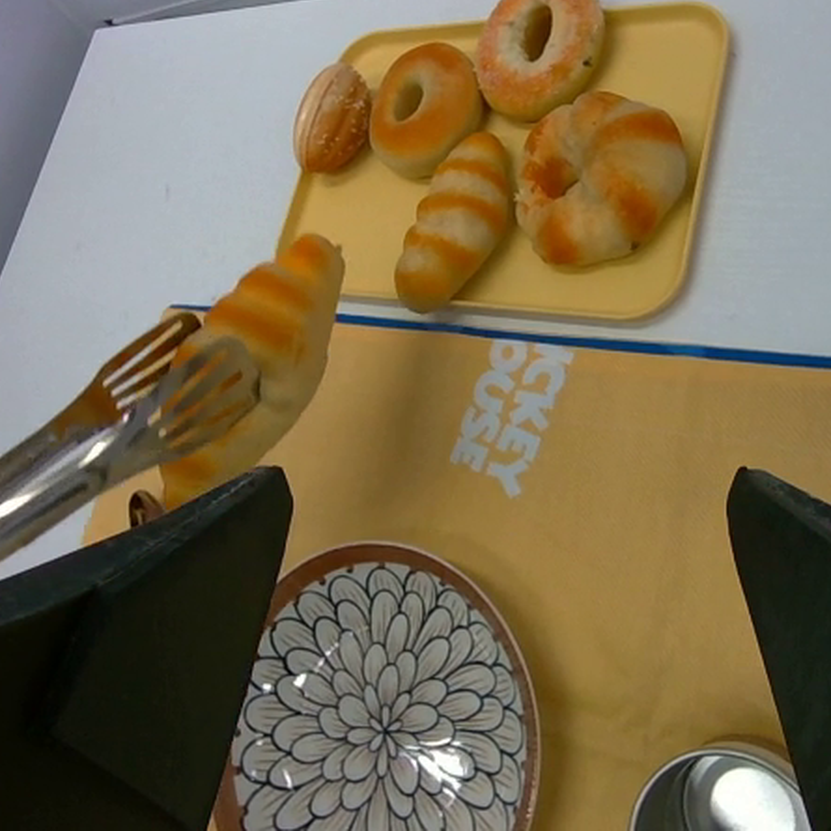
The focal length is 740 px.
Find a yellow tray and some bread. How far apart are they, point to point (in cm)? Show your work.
Yellow tray: at (665, 47), depth ≈ 47.7 cm
Bread: at (465, 210), depth ≈ 45.5 cm
Gap in the image plane ≈ 17.0 cm
Depth gap = 47.7 − 45.5 = 2.2 cm
Straight-line distance = √(gap in the image plane² + depth gap²) = √(17.0² + 2.2²) = 17.1 cm
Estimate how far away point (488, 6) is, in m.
0.55
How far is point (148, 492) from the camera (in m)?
0.54
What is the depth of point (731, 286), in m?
0.41
